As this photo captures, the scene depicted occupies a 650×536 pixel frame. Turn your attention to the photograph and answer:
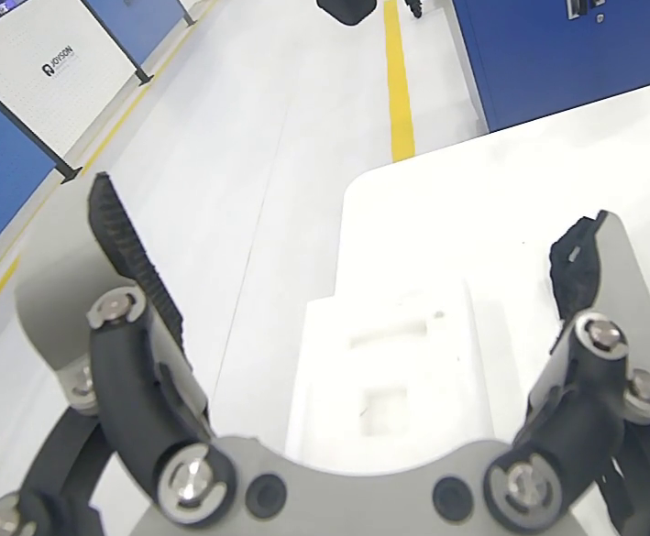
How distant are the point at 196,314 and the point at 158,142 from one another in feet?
5.889

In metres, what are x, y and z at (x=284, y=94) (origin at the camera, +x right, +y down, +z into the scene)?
(-0.252, -1.043, 2.565)

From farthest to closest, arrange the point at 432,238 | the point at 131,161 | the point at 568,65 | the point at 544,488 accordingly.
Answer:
the point at 131,161, the point at 568,65, the point at 432,238, the point at 544,488

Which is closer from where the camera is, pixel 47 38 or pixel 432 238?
pixel 432 238

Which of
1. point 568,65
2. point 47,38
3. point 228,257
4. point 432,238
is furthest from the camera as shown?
point 47,38

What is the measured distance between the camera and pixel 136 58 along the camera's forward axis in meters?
4.007

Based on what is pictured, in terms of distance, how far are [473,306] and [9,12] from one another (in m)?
3.918

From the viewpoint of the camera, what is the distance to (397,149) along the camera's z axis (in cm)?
174.0

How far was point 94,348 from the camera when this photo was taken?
86mm

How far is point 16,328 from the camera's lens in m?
2.267

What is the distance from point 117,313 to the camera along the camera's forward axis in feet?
0.290

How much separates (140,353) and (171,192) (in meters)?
2.480

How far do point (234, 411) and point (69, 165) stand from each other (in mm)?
2789

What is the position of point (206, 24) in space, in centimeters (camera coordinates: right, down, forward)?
(-138.7, -278.2, 475.1)

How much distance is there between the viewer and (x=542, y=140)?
0.608 meters

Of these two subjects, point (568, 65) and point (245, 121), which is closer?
point (568, 65)

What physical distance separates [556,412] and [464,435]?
358 mm

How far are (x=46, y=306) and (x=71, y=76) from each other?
161.54 inches

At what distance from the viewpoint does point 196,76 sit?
11.748 feet

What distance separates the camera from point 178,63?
13.473 feet

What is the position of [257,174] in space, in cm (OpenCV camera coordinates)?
(-33.0, -45.0, 212.0)

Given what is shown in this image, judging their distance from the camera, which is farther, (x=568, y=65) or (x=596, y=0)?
(x=568, y=65)

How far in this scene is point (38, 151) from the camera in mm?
3109
